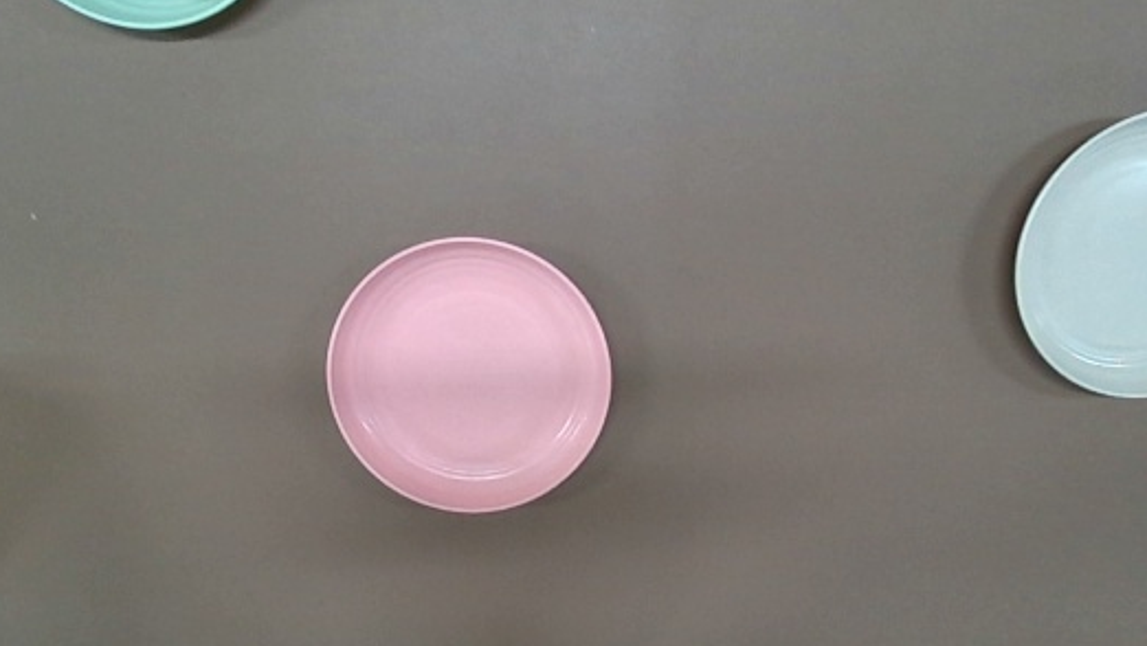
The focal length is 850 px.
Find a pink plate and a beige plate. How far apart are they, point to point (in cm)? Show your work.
Pink plate: at (471, 374), depth: about 61.3 cm
Beige plate: at (1141, 251), depth: about 58.4 cm
Gap across the image: about 47.3 cm
Depth gap = 61.3 - 58.4 = 2.9 cm
Total distance = sqrt(gap across the image^2 + depth gap^2) = sqrt(47.3^2 + 2.9^2) = 47.4 cm
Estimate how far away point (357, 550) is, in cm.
65.3
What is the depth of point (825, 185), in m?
0.579
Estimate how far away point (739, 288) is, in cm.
59.9
